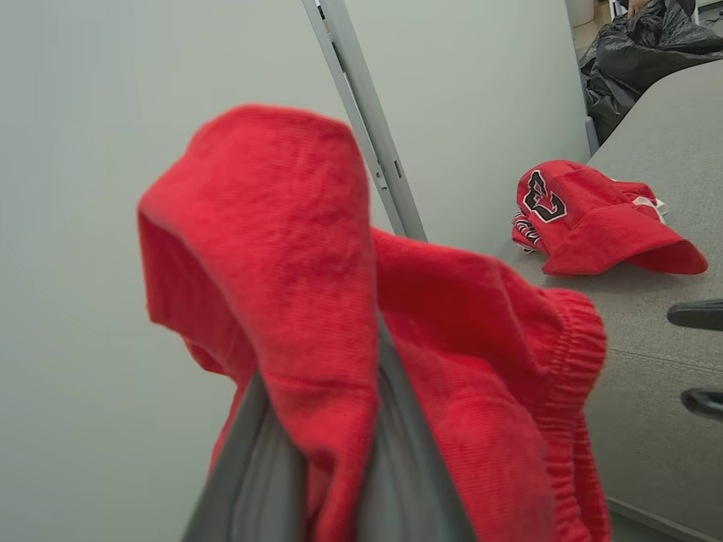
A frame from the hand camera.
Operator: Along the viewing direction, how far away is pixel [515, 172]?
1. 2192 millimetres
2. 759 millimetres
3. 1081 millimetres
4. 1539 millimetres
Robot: 3.
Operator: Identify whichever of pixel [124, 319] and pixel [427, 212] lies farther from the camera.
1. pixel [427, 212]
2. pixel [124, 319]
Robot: 1.
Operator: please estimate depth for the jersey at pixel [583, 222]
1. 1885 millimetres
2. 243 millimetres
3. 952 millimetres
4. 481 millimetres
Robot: 4.
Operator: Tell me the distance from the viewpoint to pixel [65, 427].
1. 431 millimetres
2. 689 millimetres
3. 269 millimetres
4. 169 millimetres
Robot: 1.
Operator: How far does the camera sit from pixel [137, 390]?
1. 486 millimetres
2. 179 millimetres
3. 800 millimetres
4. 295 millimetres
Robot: 1.
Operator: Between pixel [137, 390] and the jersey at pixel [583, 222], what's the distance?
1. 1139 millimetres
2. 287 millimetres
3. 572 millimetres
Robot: 3.
